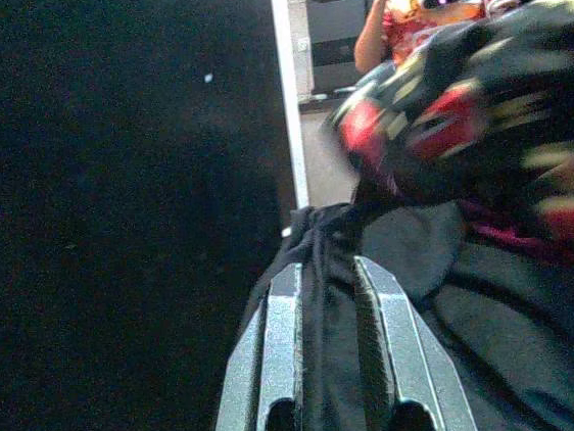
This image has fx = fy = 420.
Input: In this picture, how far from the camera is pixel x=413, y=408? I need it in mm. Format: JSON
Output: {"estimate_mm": 68}
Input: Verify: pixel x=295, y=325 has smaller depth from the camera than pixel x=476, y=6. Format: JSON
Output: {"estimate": true}
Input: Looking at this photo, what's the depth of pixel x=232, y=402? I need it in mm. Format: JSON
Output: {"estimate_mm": 70}
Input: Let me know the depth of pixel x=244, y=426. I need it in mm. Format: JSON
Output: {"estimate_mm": 67}
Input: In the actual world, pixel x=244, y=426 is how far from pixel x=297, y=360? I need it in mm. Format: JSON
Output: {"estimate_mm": 15}
